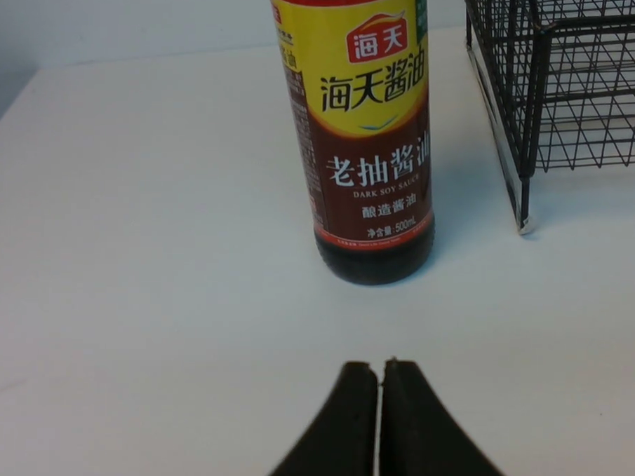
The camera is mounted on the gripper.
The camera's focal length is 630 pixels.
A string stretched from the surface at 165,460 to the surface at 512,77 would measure 26.2 cm.
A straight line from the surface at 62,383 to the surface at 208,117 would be 23.7 cm long.
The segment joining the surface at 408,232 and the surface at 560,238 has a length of 9.4 cm.
